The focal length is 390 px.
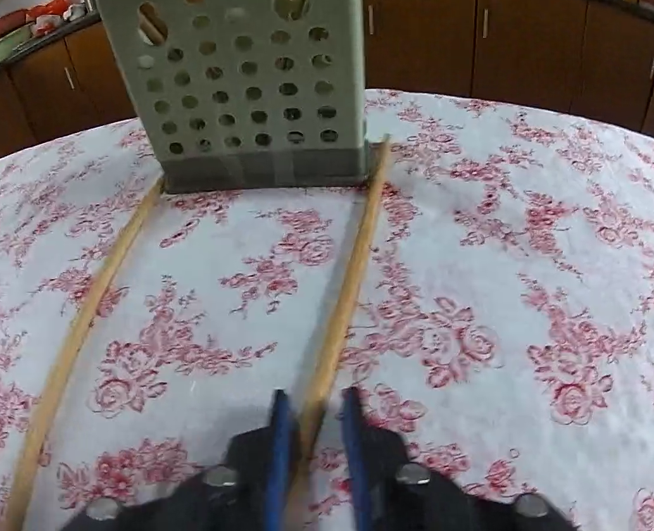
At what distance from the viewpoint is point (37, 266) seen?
0.194 metres

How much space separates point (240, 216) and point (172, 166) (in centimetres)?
6.0

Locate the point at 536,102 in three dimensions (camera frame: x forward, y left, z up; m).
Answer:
(1.194, -0.764, 0.617)

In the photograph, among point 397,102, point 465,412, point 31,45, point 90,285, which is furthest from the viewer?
point 31,45

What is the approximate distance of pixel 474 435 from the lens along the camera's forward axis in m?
0.113

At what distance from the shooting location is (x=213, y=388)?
132 millimetres

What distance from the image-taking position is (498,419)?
0.115 meters

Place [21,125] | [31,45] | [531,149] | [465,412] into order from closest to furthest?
1. [465,412]
2. [531,149]
3. [31,45]
4. [21,125]

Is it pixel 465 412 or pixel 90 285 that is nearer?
pixel 465 412

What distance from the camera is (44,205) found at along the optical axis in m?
0.247

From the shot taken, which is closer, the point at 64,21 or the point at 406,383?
the point at 406,383

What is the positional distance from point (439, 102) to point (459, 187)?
13.0 cm

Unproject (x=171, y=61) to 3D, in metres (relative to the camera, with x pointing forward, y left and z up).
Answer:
(0.165, 0.076, 0.105)

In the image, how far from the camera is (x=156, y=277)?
17.5cm

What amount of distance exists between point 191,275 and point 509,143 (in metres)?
0.228

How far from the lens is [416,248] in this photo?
0.176 metres

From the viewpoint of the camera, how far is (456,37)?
3.528 ft

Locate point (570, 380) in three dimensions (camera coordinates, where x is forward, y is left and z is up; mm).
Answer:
(122, -93, -41)

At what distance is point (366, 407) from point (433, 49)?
51.45 inches

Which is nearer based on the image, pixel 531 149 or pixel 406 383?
pixel 406 383

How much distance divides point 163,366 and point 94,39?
5.038 feet

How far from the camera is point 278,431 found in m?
0.092

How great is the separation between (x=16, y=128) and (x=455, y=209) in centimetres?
187.2
